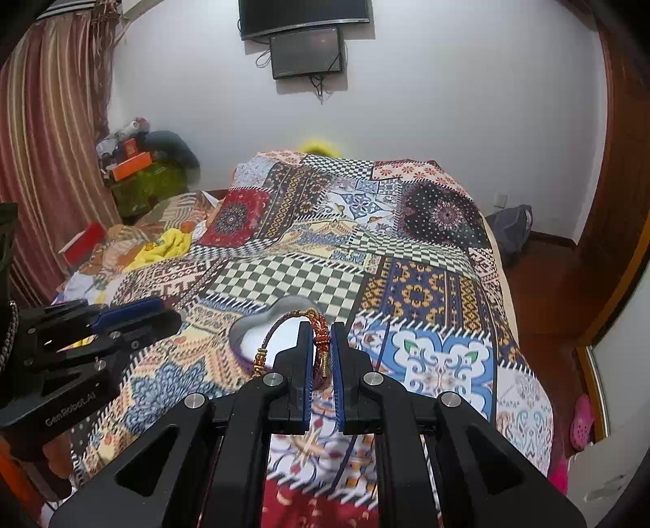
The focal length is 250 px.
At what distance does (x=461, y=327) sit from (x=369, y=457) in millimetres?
187

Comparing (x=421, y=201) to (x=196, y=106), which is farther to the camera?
(x=196, y=106)

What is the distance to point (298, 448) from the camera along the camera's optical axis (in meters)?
0.16

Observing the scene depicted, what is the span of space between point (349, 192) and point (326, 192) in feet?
0.23

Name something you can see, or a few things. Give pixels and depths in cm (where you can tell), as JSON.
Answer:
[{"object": "dark bag", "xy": [511, 232], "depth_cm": 106.6}, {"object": "red cord bracelet", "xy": [284, 319]}]

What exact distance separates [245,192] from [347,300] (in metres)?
0.52

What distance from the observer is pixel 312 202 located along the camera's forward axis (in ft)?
2.08

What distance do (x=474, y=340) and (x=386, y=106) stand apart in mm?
1348

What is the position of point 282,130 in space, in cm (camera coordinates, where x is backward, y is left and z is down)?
(-136.1, 20.7, -84.6)

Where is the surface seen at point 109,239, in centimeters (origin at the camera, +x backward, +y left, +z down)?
(-84.4, 93.6, -13.2)

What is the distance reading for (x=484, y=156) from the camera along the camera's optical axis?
114.6 centimetres

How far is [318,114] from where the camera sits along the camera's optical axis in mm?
1261

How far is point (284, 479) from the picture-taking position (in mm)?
139

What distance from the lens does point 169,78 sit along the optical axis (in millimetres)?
1178

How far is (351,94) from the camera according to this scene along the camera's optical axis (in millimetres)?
1141

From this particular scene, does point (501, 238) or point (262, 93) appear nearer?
point (501, 238)

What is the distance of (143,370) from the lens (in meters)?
0.23

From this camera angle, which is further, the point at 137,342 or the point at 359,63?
the point at 359,63
